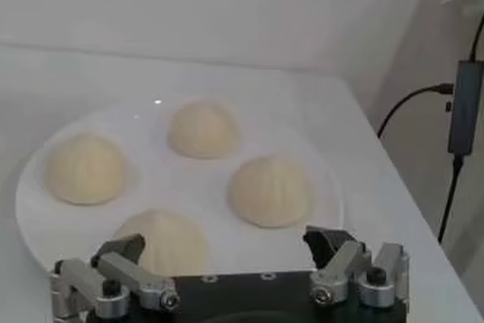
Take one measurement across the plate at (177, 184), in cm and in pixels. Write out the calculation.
Physical span ≈ 31.5 cm
Edges: (18, 185), (339, 185)
Apparent span = 339 - 18 = 321 px
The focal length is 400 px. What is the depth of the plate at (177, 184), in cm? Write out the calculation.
Depth = focal length × physical span / apparent span = 400 × 31.5 / 321 = 39.3 cm
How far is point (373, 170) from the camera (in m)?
0.48
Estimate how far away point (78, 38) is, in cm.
71.4
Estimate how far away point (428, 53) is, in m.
0.65
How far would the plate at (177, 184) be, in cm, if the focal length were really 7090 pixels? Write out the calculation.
Depth = focal length × physical span / apparent span = 7090 × 31.5 / 321 = 695.7 cm
